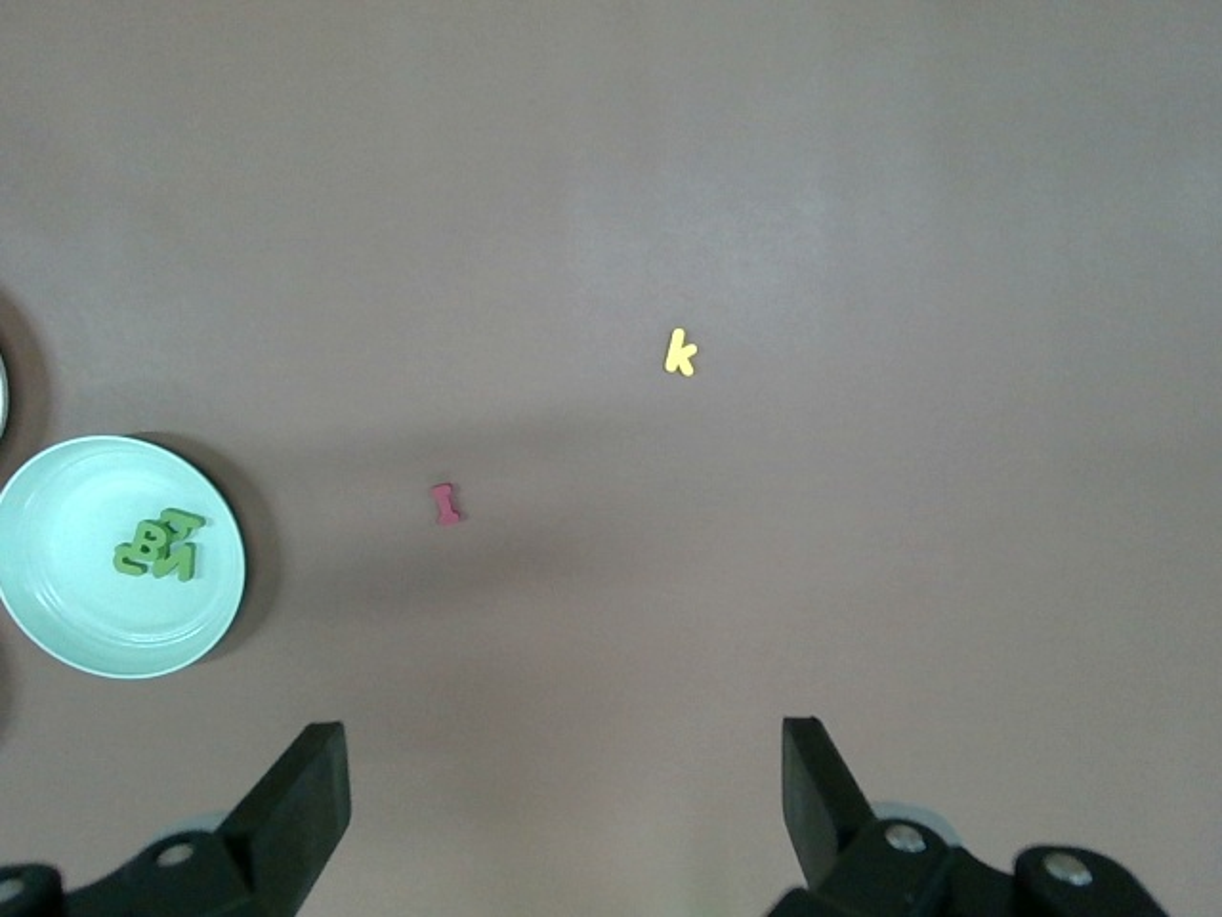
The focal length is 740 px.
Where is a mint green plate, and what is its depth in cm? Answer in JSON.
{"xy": [79, 497], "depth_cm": 58.7}
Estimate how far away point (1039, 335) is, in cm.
57.9
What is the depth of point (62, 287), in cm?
56.7
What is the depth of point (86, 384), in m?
0.579
